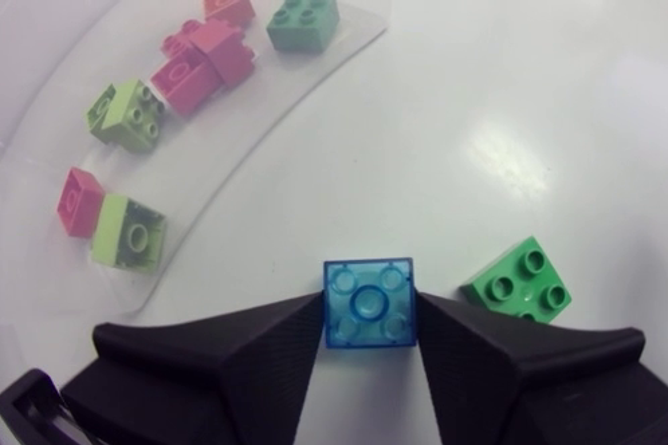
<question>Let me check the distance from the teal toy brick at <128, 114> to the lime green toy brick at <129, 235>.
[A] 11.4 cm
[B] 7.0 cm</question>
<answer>B</answer>
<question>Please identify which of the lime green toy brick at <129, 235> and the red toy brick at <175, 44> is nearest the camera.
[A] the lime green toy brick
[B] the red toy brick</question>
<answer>A</answer>
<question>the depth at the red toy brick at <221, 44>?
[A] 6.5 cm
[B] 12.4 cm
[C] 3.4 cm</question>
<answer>B</answer>
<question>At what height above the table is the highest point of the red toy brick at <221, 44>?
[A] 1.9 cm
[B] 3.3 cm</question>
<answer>B</answer>
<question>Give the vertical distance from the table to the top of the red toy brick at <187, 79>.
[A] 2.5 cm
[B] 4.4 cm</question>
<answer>A</answer>
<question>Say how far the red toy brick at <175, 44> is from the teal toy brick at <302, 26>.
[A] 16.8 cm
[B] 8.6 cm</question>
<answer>B</answer>
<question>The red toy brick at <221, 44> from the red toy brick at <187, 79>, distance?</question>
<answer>2.6 cm</answer>
